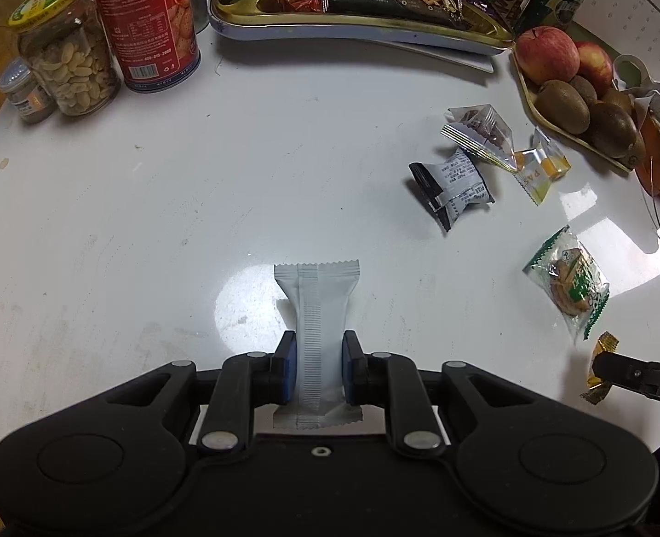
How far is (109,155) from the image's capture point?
217mm

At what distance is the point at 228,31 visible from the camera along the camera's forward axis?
224 mm

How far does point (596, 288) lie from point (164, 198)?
338mm

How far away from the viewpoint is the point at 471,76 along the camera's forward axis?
0.977 ft

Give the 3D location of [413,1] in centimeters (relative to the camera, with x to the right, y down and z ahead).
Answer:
(7.4, -22.7, 22.1)

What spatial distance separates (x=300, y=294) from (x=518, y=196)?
216mm

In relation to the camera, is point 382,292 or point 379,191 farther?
point 379,191

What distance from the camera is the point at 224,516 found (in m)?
0.04

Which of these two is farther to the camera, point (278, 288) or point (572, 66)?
point (572, 66)

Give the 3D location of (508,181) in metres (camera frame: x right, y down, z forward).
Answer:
(0.155, -0.074, 0.260)

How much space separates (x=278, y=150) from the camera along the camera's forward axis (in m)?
0.24

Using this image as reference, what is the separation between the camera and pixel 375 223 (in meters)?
0.23

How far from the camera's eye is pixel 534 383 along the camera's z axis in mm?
211

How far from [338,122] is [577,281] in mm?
227

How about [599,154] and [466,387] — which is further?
[599,154]

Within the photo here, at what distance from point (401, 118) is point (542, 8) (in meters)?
0.28

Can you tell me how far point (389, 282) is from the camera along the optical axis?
0.717 feet

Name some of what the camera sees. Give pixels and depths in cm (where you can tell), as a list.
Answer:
- small jar (22,93)
- red biscuit can (153,23): 17.6 cm
- peanut jar (71,55): 16.3 cm
- gold tin tray (272,23): 21.9 cm
- white table (134,213): 20.8 cm
- long white snack packet (316,308): 15.0 cm
